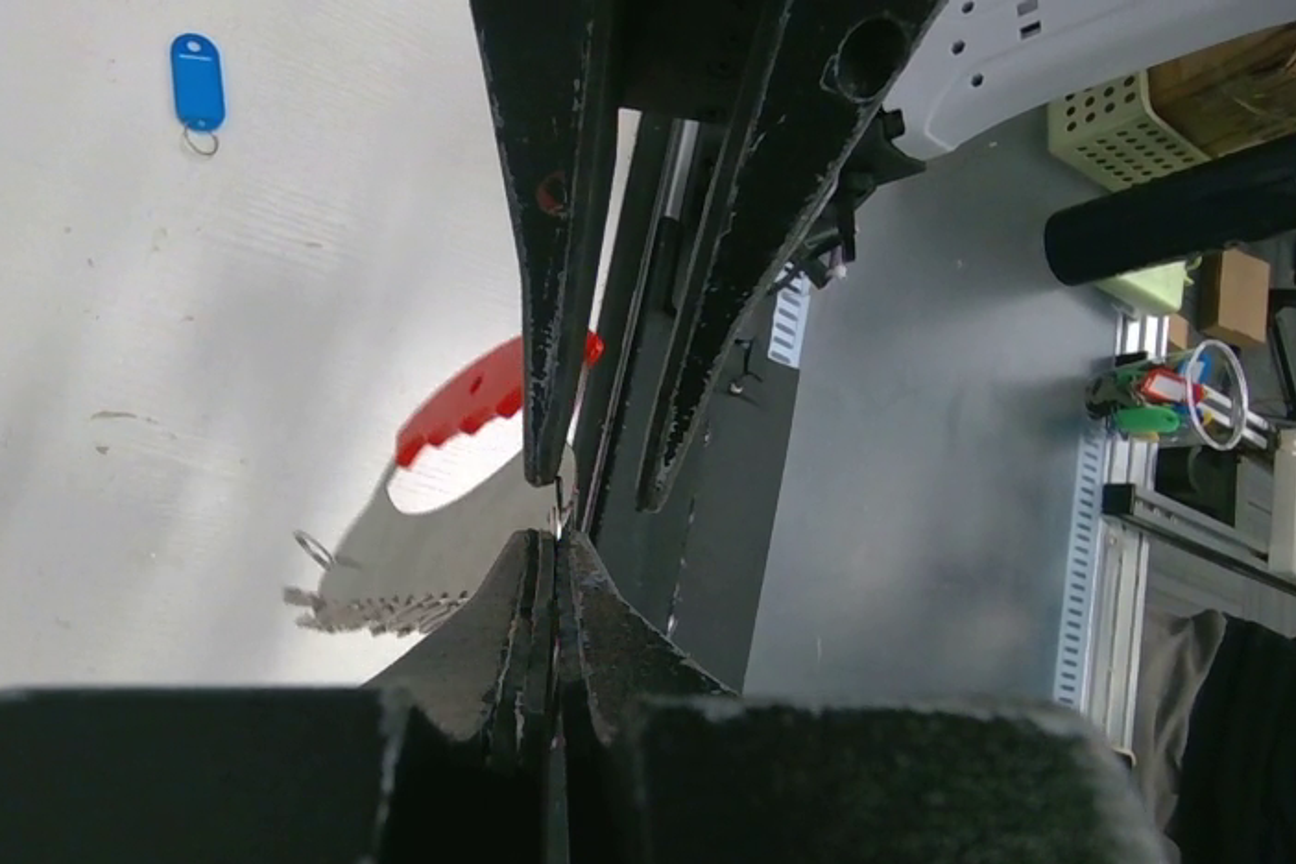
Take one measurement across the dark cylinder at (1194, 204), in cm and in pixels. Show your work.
True size ≈ 6.4 cm
Opposite edges: (1184, 170), (1209, 250)
Size in the image = √((1209 − 1184)² + (250 − 170)²) = 84 px
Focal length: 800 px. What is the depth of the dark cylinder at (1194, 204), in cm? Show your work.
Distance = focal length × true size / size in the image = 800 × 6.4 / 84 = 61.0 cm
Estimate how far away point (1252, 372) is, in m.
2.639
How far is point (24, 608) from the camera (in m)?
0.344
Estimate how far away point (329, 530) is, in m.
0.405
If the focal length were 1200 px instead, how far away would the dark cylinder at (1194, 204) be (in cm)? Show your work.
Distance = focal length × true size / size in the image = 1200 × 6.4 / 84 = 91.4 cm
